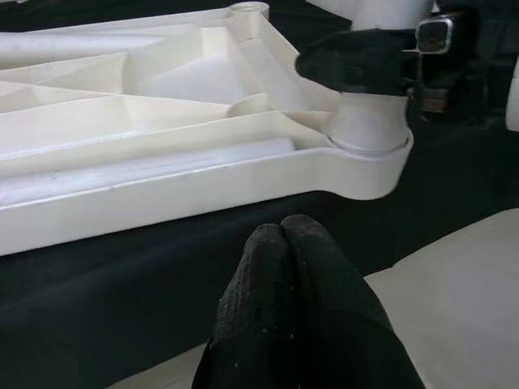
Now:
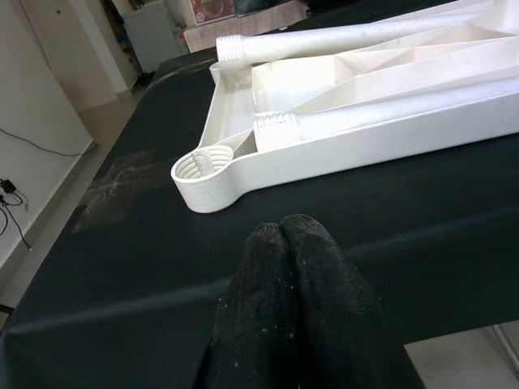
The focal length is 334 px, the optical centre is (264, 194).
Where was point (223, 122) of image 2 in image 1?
out of view
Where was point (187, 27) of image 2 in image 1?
out of view
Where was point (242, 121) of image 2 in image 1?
out of view
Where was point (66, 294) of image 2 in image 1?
out of view
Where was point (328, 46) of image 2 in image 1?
out of view
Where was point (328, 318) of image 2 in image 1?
on the gripper
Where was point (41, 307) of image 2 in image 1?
out of view
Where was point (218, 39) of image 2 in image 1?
out of view
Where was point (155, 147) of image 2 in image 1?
out of view
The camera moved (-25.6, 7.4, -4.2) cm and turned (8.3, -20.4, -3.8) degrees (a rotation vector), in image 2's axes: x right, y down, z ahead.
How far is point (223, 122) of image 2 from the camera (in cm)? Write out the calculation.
In image 1: out of view, so can't triangulate
Depth ≈ 40.0 cm
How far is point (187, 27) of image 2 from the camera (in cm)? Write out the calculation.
In image 1: out of view, so can't triangulate
Depth ≈ 130.2 cm
